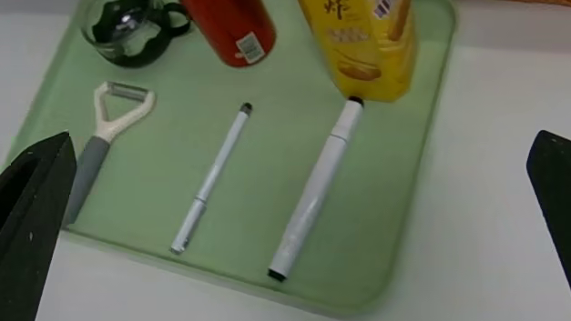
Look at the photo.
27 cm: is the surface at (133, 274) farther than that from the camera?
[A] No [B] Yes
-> B
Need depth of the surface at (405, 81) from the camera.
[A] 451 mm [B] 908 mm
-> A
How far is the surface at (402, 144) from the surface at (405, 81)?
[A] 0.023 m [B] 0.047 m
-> B
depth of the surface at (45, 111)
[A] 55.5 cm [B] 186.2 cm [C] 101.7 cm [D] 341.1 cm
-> A
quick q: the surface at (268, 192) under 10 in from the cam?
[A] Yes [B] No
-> B
